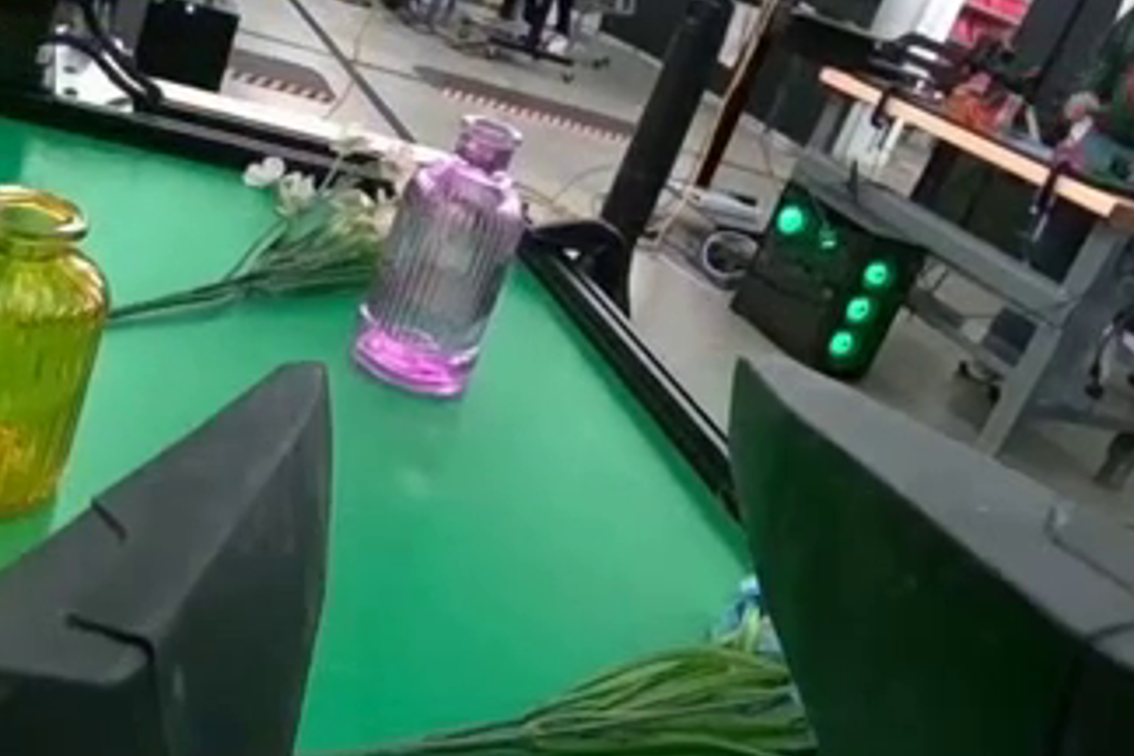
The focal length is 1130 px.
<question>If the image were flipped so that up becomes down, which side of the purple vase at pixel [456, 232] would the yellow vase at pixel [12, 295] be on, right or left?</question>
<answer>left</answer>
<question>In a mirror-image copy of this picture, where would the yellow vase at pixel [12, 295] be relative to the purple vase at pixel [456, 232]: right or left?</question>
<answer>right</answer>
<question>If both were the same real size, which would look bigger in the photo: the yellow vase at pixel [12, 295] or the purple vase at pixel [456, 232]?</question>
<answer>the yellow vase</answer>
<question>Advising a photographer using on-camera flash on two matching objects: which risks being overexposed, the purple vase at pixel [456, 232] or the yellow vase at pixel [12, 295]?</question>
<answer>the yellow vase</answer>
